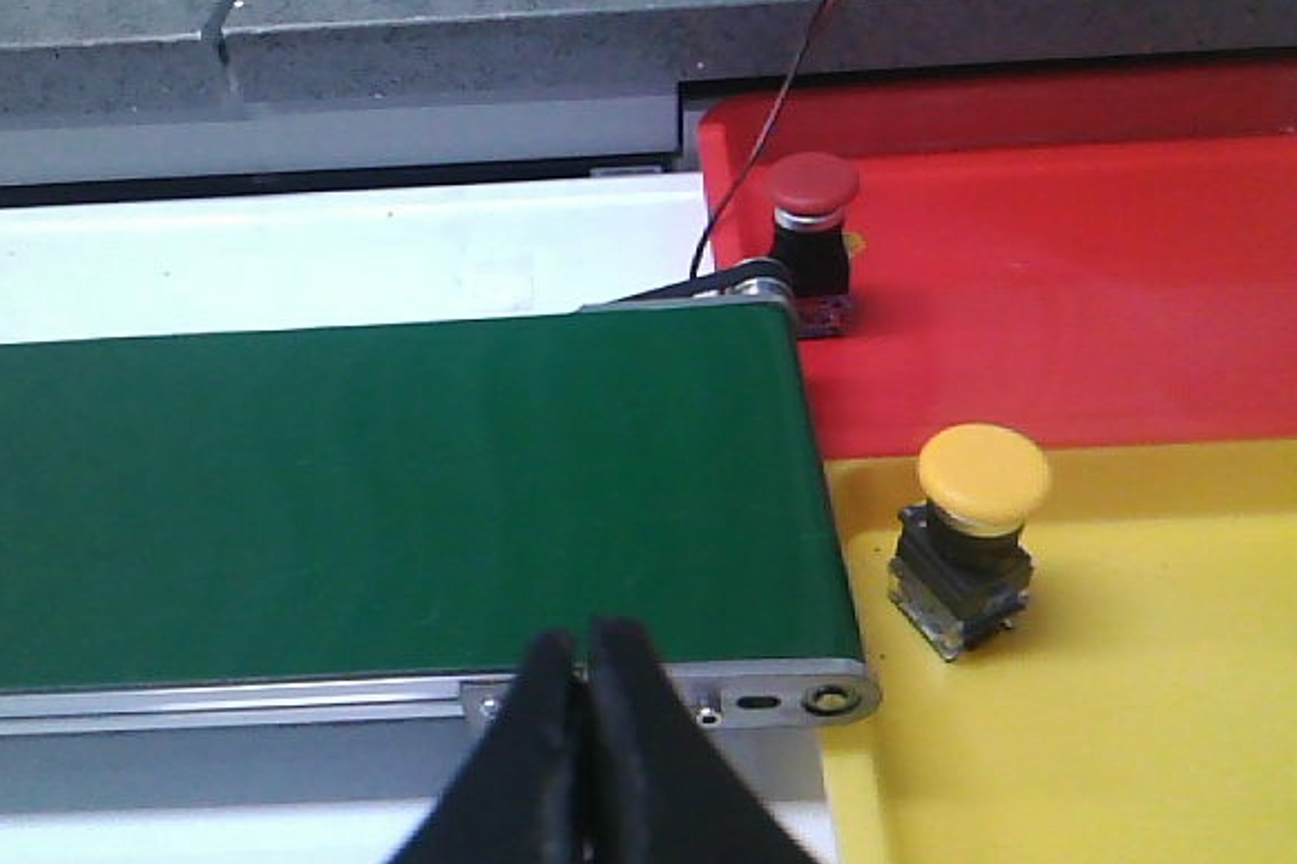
how wide would u say the yellow button at (981,469) is Around 35 millimetres
Looking at the picture, what's the actual width of the red button at (813,181)? Around 35 millimetres
